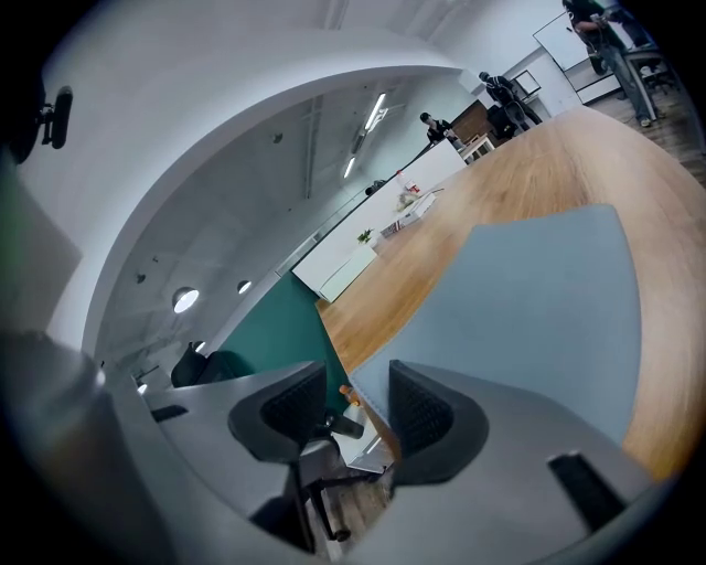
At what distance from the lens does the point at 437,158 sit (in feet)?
3.566

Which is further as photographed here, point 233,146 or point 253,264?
point 253,264

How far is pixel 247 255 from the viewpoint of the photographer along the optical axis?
4482mm

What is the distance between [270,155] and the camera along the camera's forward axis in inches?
105.83

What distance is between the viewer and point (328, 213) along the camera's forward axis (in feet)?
16.574

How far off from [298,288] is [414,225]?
677mm

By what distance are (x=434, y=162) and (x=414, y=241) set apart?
1.137m

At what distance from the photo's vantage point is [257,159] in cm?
253.1

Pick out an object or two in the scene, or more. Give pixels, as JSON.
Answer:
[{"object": "cover", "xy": [528, 309]}]

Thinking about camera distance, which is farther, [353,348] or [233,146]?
[233,146]

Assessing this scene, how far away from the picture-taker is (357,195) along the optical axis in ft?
17.391

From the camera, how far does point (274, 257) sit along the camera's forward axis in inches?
183.44

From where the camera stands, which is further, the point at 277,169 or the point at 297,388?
the point at 277,169

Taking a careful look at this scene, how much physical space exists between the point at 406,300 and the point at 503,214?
0.618 ft

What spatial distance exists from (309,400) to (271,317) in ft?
2.905

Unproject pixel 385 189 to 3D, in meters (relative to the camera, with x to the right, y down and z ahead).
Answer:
(0.166, -0.555, 0.945)

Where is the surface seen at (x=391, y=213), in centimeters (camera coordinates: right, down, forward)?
(19.4, -39.4, 94.3)

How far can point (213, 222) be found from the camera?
2.806 m
